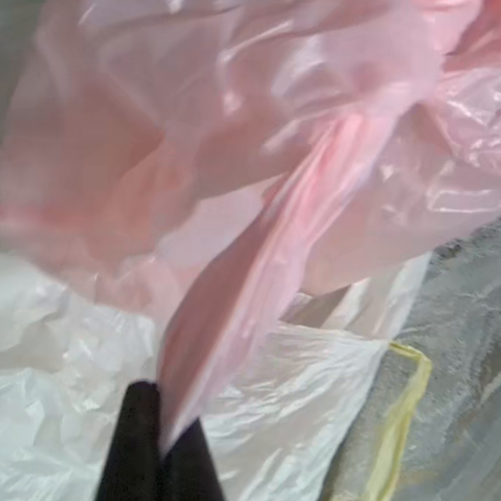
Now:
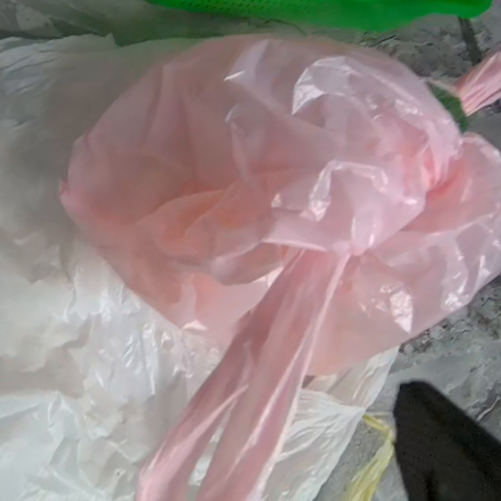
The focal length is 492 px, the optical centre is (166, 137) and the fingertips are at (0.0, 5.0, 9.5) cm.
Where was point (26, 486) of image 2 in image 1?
[7, 472]
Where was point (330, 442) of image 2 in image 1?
[351, 382]
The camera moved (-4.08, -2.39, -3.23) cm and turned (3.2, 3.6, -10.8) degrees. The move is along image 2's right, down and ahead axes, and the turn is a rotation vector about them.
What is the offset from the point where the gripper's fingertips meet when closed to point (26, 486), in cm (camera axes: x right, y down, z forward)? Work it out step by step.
Match in image 1: (7, 472)
Lens distortion: small
Corrected for the turn = (7, 472) rotated by (-3.2, -3.6, 10.8) degrees = (-102, 482)
Parallax in x = -102 - 26 = -128 px
Pixels from centre = -102 - 166 = -268 px
Depth = (focal length × move right - pixels from centre × move ahead) / parallax = (492 × (-4.08) - (-268) × (-3.23)) / (-128) = (-2007.36 - 865.64) / (-128) = -2873 / (-128) = 22.4 cm
Right of the camera ≈ -6.4 cm
Down from the camera ≈ 14.9 cm
Offset = (right, down, depth) - fingertips = (-6.4, 14.9, 22.4) - (0.0, 5.0, 9.5) = (-6.4, 9.9, 12.9) cm
Would closing now pinch that exact spot? no
